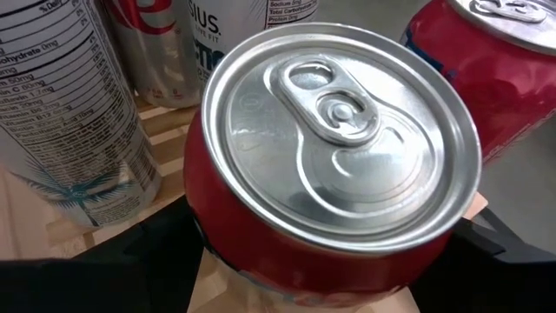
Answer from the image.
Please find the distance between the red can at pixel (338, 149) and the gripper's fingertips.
approximately 50mm
